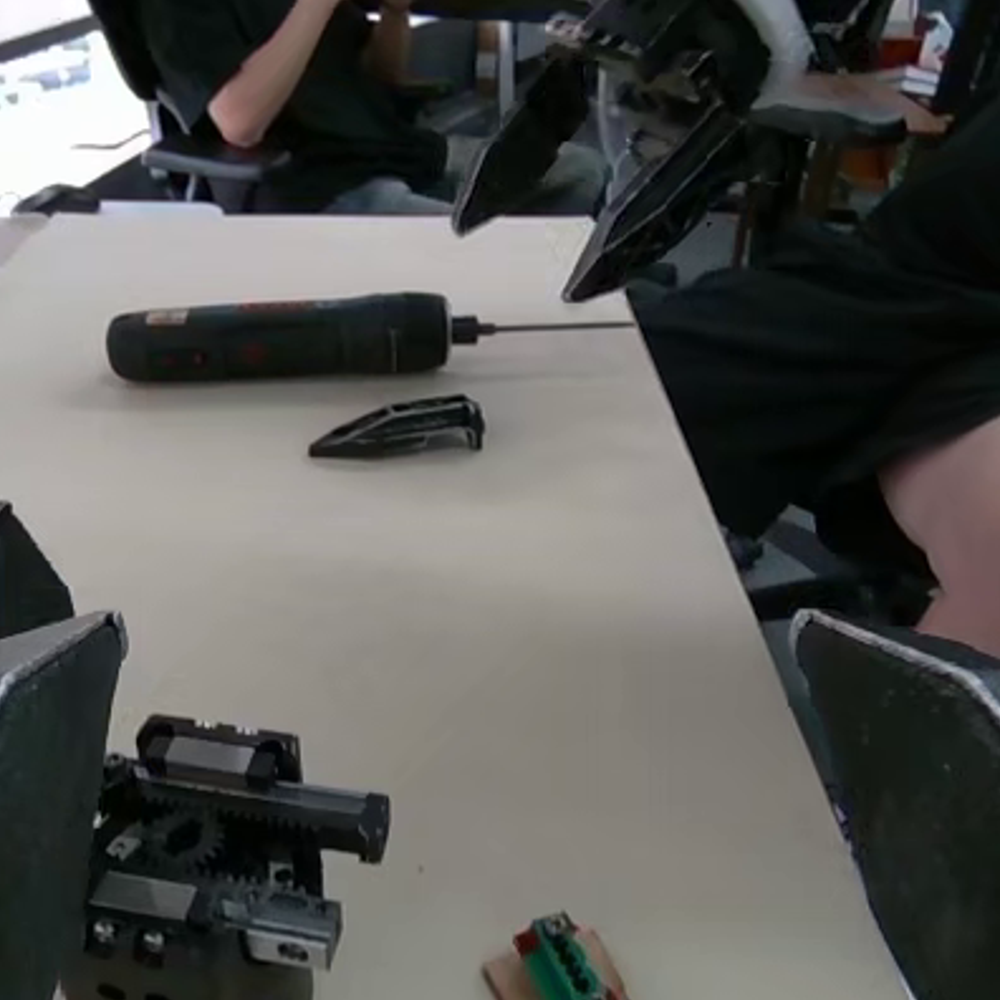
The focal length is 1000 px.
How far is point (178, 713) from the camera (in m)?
0.322
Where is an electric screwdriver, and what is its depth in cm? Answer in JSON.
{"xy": [375, 334], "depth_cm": 49.6}
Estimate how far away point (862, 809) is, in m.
0.088
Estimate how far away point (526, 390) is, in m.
0.497
